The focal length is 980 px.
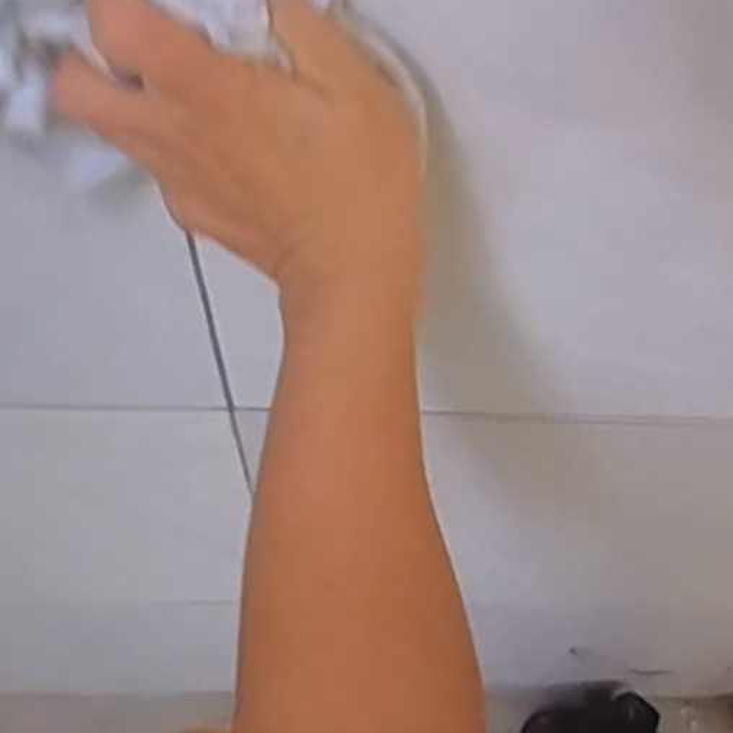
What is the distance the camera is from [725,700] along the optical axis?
1.27 metres

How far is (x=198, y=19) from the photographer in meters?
0.30

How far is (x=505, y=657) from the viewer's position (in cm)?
122.6

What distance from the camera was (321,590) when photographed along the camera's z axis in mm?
294

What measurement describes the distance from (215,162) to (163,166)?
23 mm

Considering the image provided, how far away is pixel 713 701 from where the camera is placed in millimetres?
1273

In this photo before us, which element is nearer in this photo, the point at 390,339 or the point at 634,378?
the point at 390,339

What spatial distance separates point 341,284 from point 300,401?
4.0cm

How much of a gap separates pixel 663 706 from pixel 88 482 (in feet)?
2.93

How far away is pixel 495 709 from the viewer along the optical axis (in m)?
1.25

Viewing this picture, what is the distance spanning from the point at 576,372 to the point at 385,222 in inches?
11.20

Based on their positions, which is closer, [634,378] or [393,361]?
[393,361]

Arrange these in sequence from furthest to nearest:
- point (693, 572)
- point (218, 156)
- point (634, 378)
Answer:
point (693, 572) > point (634, 378) > point (218, 156)

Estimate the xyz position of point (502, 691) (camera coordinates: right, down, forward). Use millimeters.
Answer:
(175, 418, 1245)

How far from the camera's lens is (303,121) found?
0.31 m

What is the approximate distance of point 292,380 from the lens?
1.079 ft

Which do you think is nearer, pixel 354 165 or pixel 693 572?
pixel 354 165

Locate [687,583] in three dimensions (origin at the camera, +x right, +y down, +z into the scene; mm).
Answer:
(295, 199, 883)

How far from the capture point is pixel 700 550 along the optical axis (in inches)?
31.76

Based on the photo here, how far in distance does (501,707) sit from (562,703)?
0.08m

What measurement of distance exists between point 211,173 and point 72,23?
0.202 feet

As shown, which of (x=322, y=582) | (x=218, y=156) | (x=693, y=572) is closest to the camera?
(x=322, y=582)

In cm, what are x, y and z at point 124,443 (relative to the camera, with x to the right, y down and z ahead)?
(-18.1, 5.8, 74.2)
